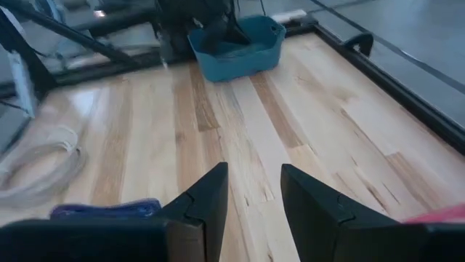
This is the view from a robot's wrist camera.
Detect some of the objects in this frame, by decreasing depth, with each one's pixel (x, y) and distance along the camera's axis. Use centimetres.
teal plastic bin: [267, 36]; 58.3 cm
white cable coil: [41, 190]; 35.2 cm
dark blue cloth: [142, 208]; 31.5 cm

